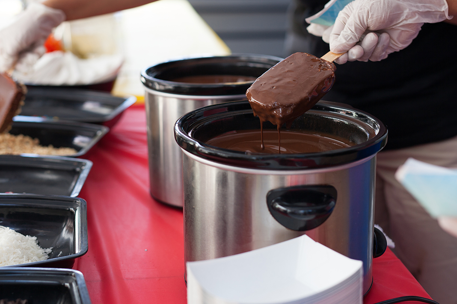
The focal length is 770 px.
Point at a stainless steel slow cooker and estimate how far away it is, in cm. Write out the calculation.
Location: (278, 185)
Endpoints: (184, 185), (374, 185)
Size in pixels = 374 - 184 = 190 px
Real size ~ 18.4 cm
Depth = focal length * real size / size in pixels = 770 * 18.4 / 190 = 74.6 cm
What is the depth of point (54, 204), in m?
0.910
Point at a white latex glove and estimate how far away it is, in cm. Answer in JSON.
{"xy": [388, 18], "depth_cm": 92.2}
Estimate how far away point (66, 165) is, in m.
1.064
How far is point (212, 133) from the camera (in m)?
0.843
